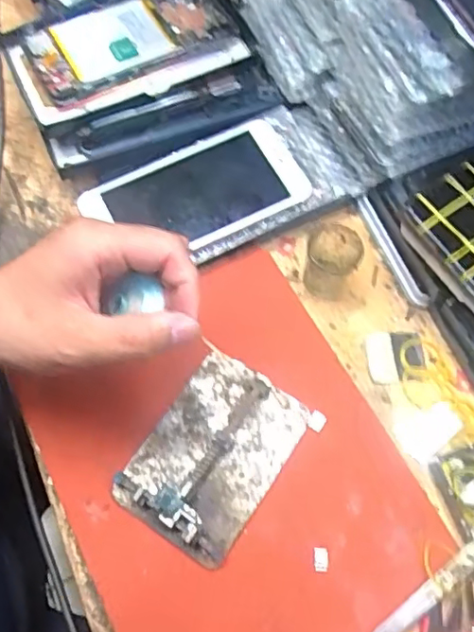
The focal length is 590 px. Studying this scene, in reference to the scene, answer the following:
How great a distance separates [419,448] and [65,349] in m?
0.24

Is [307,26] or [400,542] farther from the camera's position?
[307,26]

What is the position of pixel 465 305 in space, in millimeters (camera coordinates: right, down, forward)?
(148, -7, 390)

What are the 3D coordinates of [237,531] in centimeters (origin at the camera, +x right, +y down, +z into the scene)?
(0.0, 13.0, 35.3)

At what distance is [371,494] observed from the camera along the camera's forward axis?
14.60 inches

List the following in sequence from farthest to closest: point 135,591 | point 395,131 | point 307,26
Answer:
point 307,26 > point 395,131 > point 135,591

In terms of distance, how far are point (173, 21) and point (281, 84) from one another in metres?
0.10

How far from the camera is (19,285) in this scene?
0.932ft

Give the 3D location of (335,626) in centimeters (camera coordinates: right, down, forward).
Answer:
(5.6, 17.8, 33.6)

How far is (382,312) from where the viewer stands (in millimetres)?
426

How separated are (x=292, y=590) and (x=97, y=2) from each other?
0.45 m

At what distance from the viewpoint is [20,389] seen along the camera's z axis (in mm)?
360

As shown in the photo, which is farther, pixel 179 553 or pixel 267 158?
pixel 267 158

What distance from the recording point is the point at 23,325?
278 millimetres

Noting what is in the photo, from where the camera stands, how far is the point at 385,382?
0.41 m

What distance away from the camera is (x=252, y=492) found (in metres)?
0.36

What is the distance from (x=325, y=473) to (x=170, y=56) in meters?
0.33

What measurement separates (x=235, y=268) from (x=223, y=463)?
14.1 centimetres

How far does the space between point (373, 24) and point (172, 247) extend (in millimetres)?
196

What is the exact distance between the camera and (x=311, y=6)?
0.43 meters

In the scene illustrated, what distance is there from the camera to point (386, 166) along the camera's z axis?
406mm

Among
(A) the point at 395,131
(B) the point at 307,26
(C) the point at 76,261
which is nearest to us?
(C) the point at 76,261

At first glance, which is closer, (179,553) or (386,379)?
(179,553)
